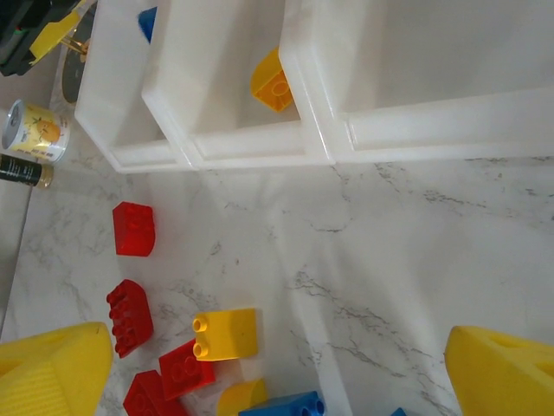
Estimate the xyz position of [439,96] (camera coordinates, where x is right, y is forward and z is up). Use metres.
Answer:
(0.092, 0.191, 0.065)

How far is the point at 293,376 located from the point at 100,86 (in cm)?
29.8

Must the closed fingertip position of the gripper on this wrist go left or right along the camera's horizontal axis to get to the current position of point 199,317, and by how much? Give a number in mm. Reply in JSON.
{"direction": "left", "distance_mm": 54}

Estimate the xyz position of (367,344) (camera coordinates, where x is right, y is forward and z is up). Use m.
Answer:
(0.052, 0.194, -0.076)

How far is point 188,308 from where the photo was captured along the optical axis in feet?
0.947

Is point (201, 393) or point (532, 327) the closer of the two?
point (532, 327)

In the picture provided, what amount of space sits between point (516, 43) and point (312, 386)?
0.728ft

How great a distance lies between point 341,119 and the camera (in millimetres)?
172

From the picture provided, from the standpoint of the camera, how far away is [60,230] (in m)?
0.470

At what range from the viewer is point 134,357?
322 mm

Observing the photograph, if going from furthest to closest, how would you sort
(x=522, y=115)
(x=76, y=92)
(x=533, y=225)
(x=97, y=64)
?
1. (x=76, y=92)
2. (x=97, y=64)
3. (x=533, y=225)
4. (x=522, y=115)

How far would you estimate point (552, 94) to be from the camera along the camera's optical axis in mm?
125

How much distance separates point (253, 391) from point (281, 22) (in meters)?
0.277

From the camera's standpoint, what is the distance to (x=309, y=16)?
155mm

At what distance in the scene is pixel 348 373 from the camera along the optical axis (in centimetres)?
19.8

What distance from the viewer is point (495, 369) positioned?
0.242ft

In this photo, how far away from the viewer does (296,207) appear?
0.787 feet

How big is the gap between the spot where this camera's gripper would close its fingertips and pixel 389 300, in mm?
117

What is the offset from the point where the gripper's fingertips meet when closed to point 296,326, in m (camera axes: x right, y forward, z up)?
(0.012, 0.131, -0.040)

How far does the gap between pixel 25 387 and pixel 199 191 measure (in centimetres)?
24.8

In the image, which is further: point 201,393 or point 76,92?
point 76,92

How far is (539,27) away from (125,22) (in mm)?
333

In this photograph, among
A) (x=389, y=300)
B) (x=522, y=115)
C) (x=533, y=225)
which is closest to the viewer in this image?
(x=522, y=115)

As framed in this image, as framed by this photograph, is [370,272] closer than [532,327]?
No

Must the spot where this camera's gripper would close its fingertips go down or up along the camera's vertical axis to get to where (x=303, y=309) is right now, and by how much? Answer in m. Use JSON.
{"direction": "down", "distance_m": 0.029}

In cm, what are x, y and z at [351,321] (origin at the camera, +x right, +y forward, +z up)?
(4.5, 20.2, -6.6)

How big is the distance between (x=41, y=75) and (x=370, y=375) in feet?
2.453
